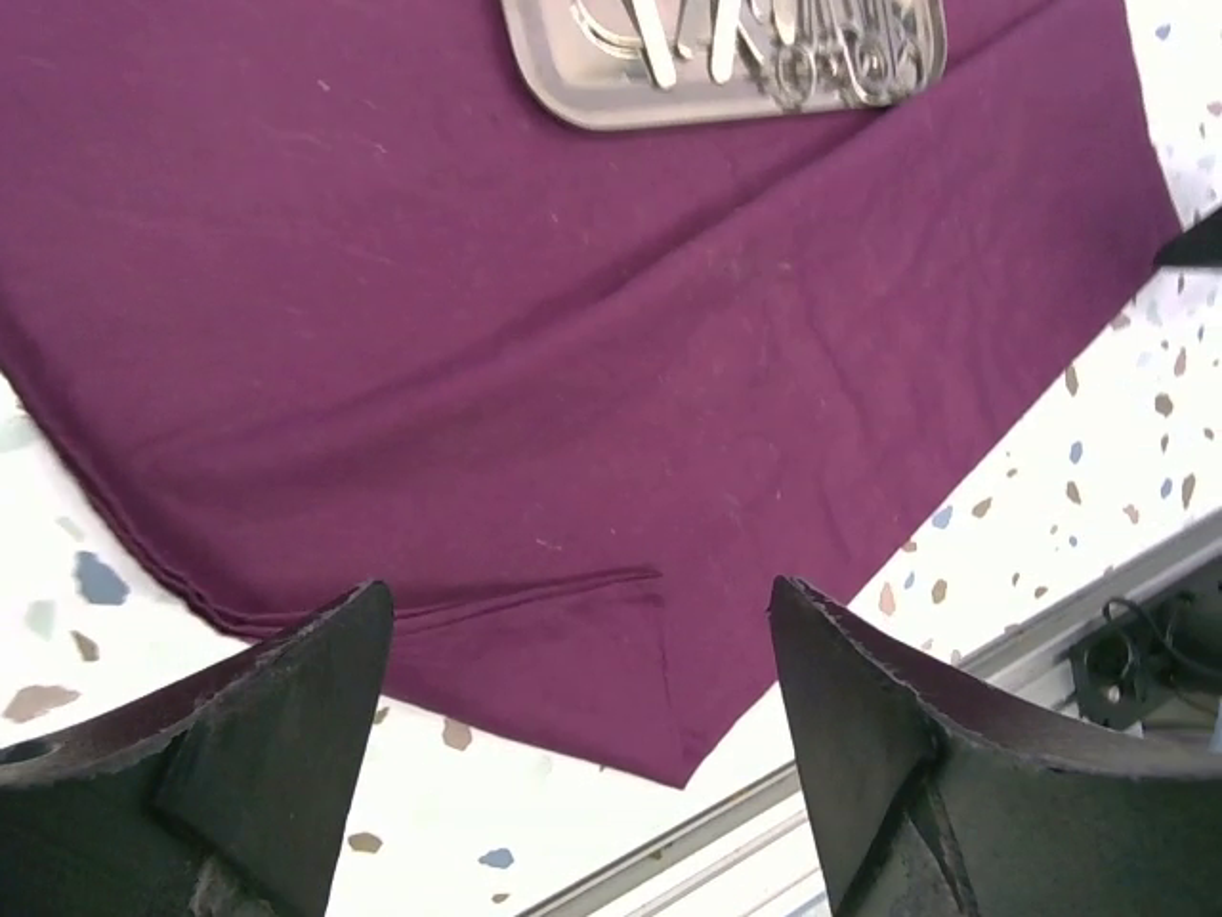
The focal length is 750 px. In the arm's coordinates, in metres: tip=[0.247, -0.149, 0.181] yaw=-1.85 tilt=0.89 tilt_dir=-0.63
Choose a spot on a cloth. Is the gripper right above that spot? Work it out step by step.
Cloth: at (350, 319)
Where the gripper would land: (434, 514)
Offset right in the image ≈ -0.032 m
Offset up in the image ≈ 0.076 m
Image right, in the arm's axes = (cos(yaw), sin(yaw)) = (cos(-1.85), sin(-1.85)) = (-0.276, -0.961)
Image up, in the arm's axes = (-sin(yaw), cos(yaw)) = (0.961, -0.276)
Move = offset right × image right + offset up × image up = -0.032 × (-0.276, -0.961) + 0.076 × (0.961, -0.276) = (0.082, 0.010) m
New position = tip + move = (0.247, -0.149) + (0.082, 0.010) = (0.329, -0.139) m
Length of the move = √(0.082² + 0.010²) = 0.083 m
Lined up (within 0.02 m)? 0.083 ≥ 0.02, so no
